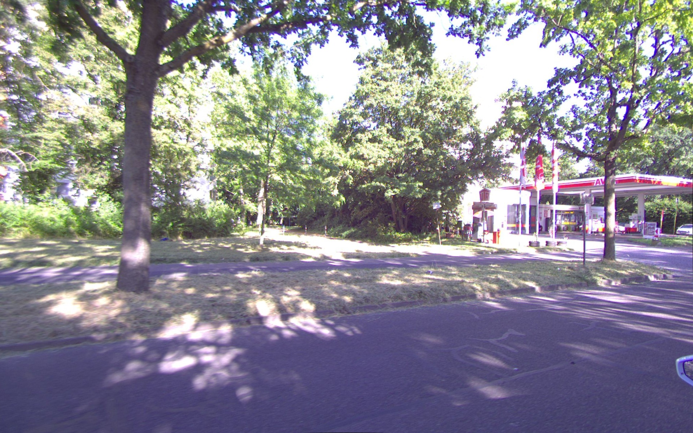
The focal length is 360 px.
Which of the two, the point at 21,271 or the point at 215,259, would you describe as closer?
the point at 21,271

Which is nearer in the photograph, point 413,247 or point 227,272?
point 227,272

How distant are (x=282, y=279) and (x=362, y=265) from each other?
3.96 meters

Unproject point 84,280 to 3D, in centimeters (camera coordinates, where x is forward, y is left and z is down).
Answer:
(739, 551, 124)

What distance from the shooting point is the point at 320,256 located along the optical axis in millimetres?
13752

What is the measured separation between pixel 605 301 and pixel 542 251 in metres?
11.7

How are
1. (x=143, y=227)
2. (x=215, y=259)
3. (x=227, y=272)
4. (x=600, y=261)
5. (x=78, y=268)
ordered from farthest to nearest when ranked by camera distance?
(x=600, y=261) > (x=215, y=259) > (x=78, y=268) > (x=227, y=272) > (x=143, y=227)

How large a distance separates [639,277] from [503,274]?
17.3 ft

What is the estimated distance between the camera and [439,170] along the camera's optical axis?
21.3 meters

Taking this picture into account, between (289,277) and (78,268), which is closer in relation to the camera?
(289,277)

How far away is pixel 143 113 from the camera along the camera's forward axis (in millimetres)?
6286

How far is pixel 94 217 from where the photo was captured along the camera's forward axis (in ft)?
63.7

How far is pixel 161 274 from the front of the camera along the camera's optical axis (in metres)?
9.10

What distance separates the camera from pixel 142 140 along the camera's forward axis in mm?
6277

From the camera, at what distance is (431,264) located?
1210 centimetres

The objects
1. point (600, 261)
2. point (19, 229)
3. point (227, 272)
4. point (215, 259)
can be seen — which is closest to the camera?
point (227, 272)

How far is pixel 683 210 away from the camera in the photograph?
47.5 metres

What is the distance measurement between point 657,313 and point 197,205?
2616 centimetres

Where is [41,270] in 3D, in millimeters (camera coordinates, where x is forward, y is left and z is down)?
(9411, 8145, 1303)

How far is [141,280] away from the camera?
20.8 ft

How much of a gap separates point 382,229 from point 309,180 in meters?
9.53

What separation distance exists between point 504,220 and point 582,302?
31.7 metres

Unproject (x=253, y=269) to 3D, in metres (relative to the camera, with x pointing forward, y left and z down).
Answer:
(10.45, 2.82, 1.41)
